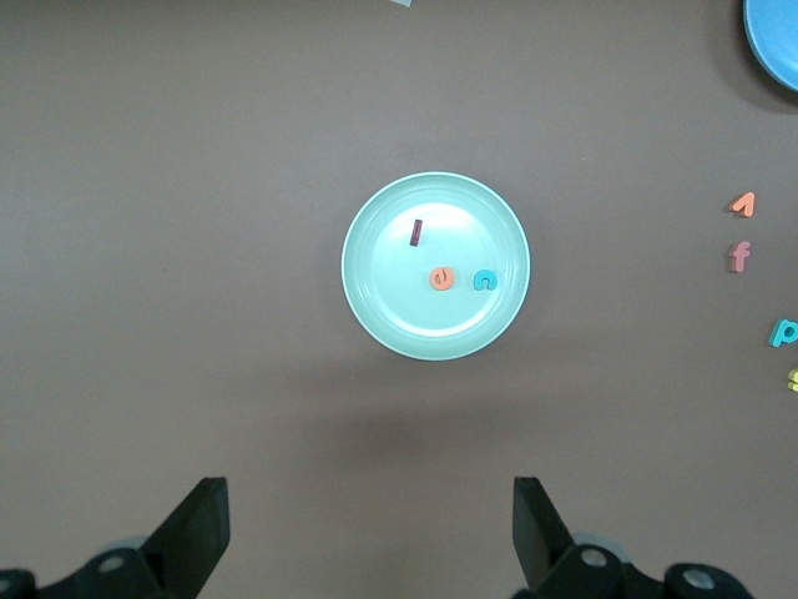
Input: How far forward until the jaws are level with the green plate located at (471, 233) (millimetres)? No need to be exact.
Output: 368 mm
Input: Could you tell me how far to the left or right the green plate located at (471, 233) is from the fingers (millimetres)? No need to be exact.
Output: 84 mm right
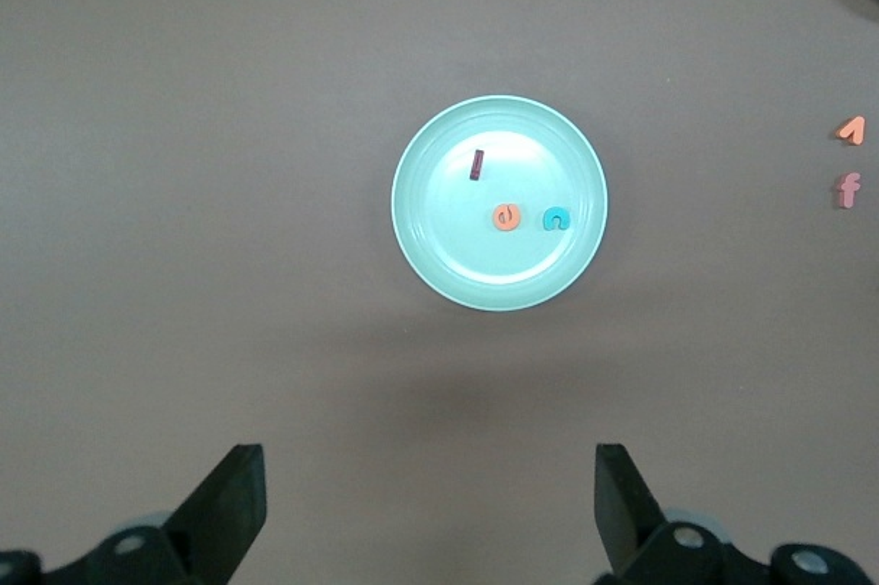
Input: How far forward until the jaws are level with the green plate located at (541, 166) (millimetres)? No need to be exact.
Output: 374 mm
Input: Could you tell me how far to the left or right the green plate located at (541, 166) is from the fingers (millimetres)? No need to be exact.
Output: 79 mm right
